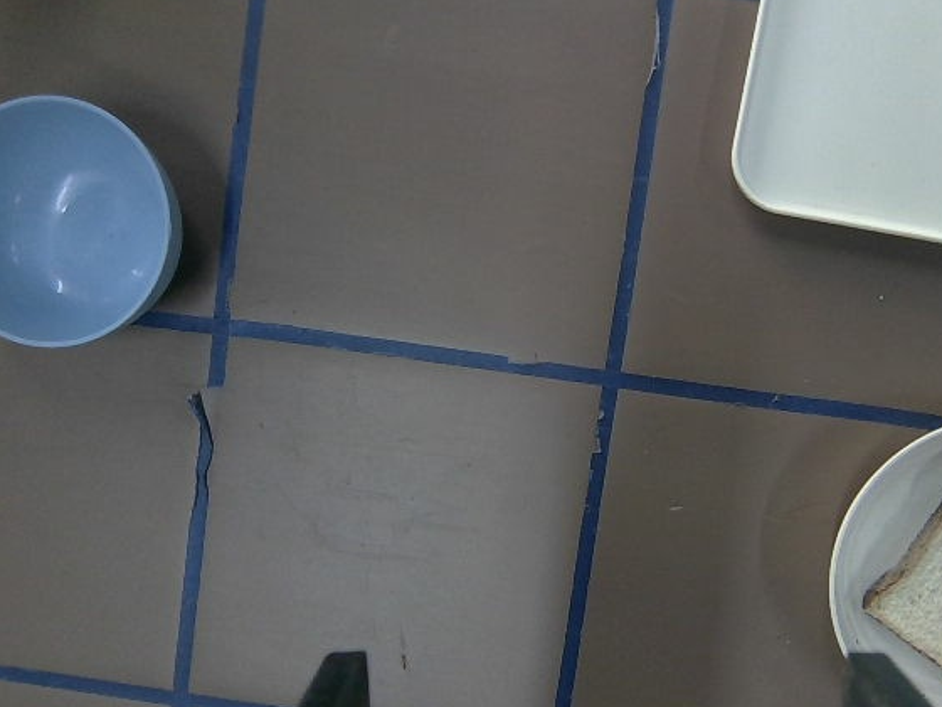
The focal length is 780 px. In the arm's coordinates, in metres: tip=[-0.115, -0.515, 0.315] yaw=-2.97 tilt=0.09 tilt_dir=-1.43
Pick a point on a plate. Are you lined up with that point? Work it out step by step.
Plate: at (892, 507)
Spot straight below the gripper: (563, 473)
Error right in the picture ≈ 0.199 m
Error up in the picture ≈ -0.024 m
Picture right, in the arm's axes = (cos(yaw), sin(yaw)) = (cos(-2.97), sin(-2.97)) = (-0.985, -0.171)
Picture up, in the arm's axes = (-sin(yaw), cos(yaw)) = (0.171, -0.985)
Move = error right * picture right + error up * picture up = 0.199 * (-0.985, -0.171) + (-0.024) * (0.171, -0.985) = (-0.200, -0.010) m
Target = tip + move = (-0.115, -0.515) + (-0.200, -0.010) = (-0.315, -0.525) m
Length of the move = sqrt((-0.200)^2 + (-0.010)^2) = 0.200 m
Lined up (within 0.02 m)? 0.200 >= 0.02, so no
